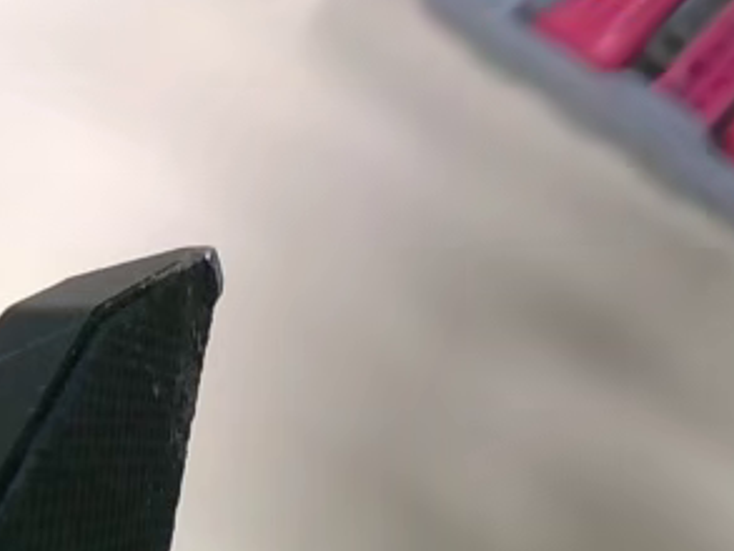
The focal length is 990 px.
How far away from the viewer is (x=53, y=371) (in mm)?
71

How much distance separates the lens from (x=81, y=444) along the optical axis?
0.073m

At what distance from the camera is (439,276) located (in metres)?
0.212

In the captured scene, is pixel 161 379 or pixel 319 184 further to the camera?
pixel 319 184

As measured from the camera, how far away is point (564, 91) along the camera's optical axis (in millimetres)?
218

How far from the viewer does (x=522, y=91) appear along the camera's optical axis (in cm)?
22.9

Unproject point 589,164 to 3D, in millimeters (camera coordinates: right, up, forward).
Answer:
(51, 26, 221)

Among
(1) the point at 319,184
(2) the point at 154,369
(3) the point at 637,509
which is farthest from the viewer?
(1) the point at 319,184

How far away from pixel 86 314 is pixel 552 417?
0.456 feet

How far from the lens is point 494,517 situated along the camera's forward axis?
7.60 inches

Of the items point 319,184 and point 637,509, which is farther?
point 319,184

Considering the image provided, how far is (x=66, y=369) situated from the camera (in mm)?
72

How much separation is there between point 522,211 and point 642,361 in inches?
1.66

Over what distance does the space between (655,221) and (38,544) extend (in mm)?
174

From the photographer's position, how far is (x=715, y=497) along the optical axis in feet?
0.632

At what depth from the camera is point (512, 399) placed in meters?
0.202

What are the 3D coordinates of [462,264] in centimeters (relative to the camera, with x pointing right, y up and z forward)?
(2.1, 0.3, 21.3)

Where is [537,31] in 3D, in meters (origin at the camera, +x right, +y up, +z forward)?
(0.039, 0.056, 0.221)

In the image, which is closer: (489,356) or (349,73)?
(489,356)

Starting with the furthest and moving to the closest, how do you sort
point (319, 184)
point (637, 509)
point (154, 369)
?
point (319, 184) > point (637, 509) > point (154, 369)

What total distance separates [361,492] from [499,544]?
2.8 centimetres

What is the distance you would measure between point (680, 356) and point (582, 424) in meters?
0.026
